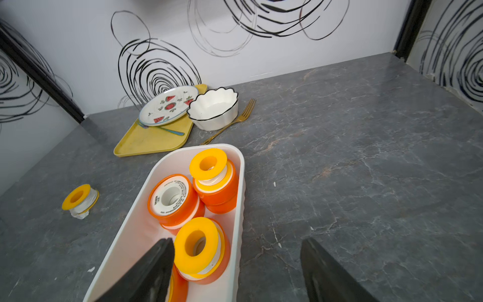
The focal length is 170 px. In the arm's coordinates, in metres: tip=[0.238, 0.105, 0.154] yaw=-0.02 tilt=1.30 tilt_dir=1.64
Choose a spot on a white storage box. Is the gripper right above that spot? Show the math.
White storage box: at (139, 233)
Where the gripper would land: (275, 296)
Gap right in the image: about -0.179 m
Gap up in the image: about 0.067 m
Image right, in the arm's axes = (cos(yaw), sin(yaw)) = (cos(-0.02), sin(-0.02)) = (1.000, -0.020)
Image up, in the arm's axes = (-sin(yaw), cos(yaw)) = (0.020, 1.000)
Move = gap right * image right + gap up * image up = -0.179 * (1.000, -0.020) + 0.067 * (0.020, 1.000) = (-0.178, 0.071) m
Goal = tip + move = (0.238, 0.105) + (-0.178, 0.071) = (0.060, 0.176) m
Distance to move = sqrt((-0.178)^2 + 0.071^2) = 0.192 m
Lined up (within 0.02 m)? 0.192 >= 0.02, so no
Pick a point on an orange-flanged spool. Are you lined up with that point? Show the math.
Orange-flanged spool: at (212, 186)
Where the gripper would land: (275, 296)
Gap right in the image: about -0.063 m
Gap up in the image: about 0.109 m
Image right, in the arm's axes = (cos(yaw), sin(yaw)) = (cos(-0.02), sin(-0.02)) = (1.000, -0.020)
Image up, in the arm's axes = (-sin(yaw), cos(yaw)) = (0.020, 1.000)
Move = gap right * image right + gap up * image up = -0.063 * (1.000, -0.020) + 0.109 * (0.020, 1.000) = (-0.061, 0.110) m
Goal = tip + move = (0.238, 0.105) + (-0.061, 0.110) = (0.177, 0.215) m
Distance to move = sqrt((-0.061)^2 + 0.110^2) = 0.126 m
Lined up (within 0.02 m)? 0.126 >= 0.02, so no
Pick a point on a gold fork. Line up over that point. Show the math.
Gold fork: at (249, 108)
Where the gripper would land: (275, 296)
Gap right in the image: about -0.010 m
Gap up in the image: about 0.366 m
Image right, in the arm's axes = (cos(yaw), sin(yaw)) = (cos(-0.02), sin(-0.02)) = (1.000, -0.020)
Image up, in the arm's axes = (-sin(yaw), cos(yaw)) = (0.020, 1.000)
Move = gap right * image right + gap up * image up = -0.010 * (1.000, -0.020) + 0.366 * (0.020, 1.000) = (-0.003, 0.366) m
Goal = tip + move = (0.238, 0.105) + (-0.003, 0.366) = (0.235, 0.471) m
Distance to move = sqrt((-0.003)^2 + 0.366^2) = 0.366 m
Lined up before moving (within 0.02 m)? 0.366 >= 0.02, so no
